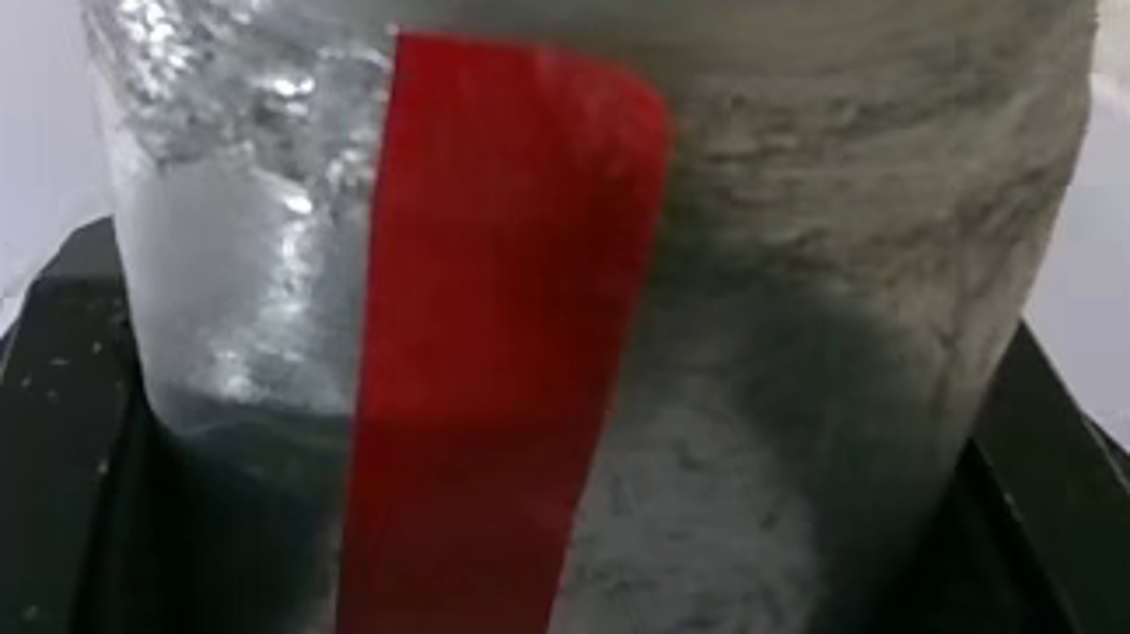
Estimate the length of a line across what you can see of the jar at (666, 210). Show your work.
Real span ≈ 4.2 cm
Edges: (117, 210), (1054, 210)
Apparent span = 1054 − 117 = 937 px
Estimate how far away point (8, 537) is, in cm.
6.1
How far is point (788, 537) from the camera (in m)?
0.062
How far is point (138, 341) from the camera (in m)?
0.070
